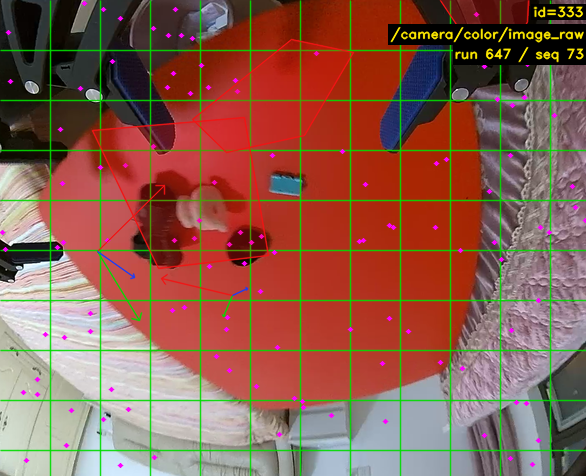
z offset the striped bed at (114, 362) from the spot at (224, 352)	0.256 meters.
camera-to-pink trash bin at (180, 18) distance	0.387 meters.
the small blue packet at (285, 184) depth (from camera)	0.207 meters.
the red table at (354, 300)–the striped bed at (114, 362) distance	0.852 meters.
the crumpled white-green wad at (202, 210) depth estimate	0.197 meters.
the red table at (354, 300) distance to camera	0.307 meters.
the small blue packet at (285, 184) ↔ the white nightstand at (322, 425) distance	1.563 meters.
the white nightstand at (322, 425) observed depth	1.226 meters.
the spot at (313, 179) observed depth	0.211 meters.
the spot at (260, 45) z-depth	0.145 meters.
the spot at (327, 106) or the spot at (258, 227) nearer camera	The spot at (327, 106).
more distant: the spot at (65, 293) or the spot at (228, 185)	The spot at (65, 293).
